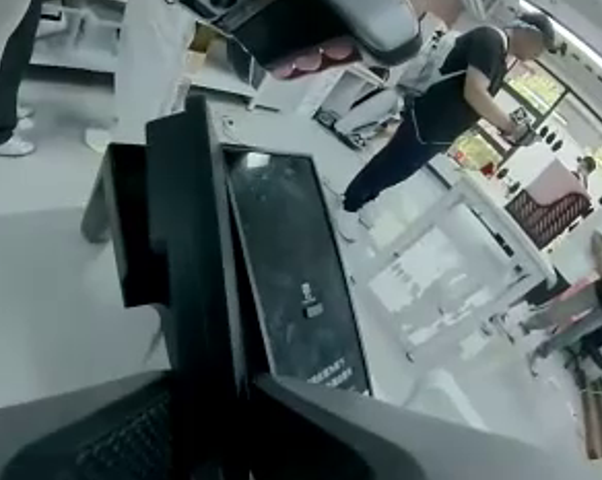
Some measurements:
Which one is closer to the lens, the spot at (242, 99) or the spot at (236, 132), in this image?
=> the spot at (236, 132)
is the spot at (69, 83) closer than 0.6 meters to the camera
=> no
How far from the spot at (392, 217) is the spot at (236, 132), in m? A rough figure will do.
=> roughly 1.5 meters
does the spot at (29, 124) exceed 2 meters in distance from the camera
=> no
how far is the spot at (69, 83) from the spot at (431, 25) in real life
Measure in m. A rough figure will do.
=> roughly 4.6 meters
